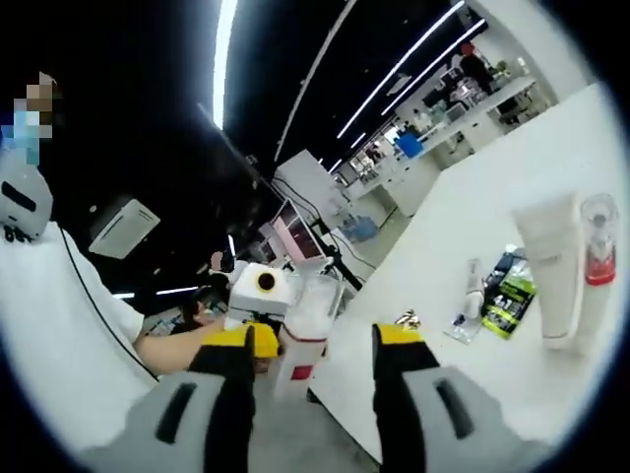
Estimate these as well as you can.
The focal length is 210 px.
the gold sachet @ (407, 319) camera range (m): 0.36
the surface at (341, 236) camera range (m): 2.38
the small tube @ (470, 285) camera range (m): 0.26
